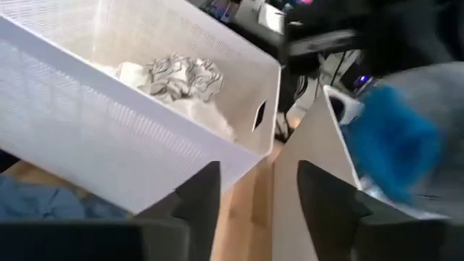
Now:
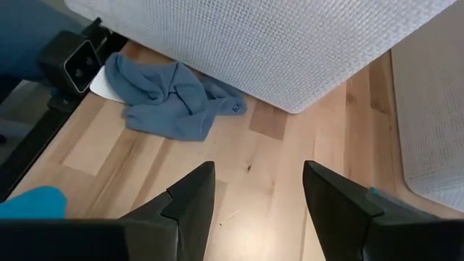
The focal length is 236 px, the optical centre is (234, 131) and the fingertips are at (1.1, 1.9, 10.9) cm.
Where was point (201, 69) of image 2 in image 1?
[90, 190]
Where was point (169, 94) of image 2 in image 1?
[44, 216]
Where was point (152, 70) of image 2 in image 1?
[32, 193]
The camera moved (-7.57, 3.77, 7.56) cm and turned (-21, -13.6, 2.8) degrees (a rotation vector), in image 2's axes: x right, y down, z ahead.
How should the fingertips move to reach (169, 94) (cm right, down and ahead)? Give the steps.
In image 1: (44, 216)
Lens distortion: small
Corrected for the turn = (44, 216) rotated by (21, 13.6, -2.8) degrees = (132, 127)
Disparity in x = 132 - 169 = -37 px
Pixels from centre = 132 - 234 = -102 px
Depth = (focal length * move right - pixels from centre * move ahead) / disparity = (236 * (-7.57) - (-102) * 7.56) / (-37) = (-1786.52 - (-771.12)) / (-37) = -1015.4 / (-37) = 27.4 cm
Right of the camera = (x - centre x) * depth / focal length = (169 - 234) * 27.4 / 236 = -7.5 cm
Down from the camera = (y - centre y) * depth / focal length = (94 - 131) * 27.4 / 236 = -4.3 cm
From the fingertips = (right, down, depth) - fingertips = (-7.5, -4.3, 27.4) - (1.1, 1.9, 10.9) = (-8.6, -6.2, 16.5) cm
Would the fingertips close on that exact spot? no
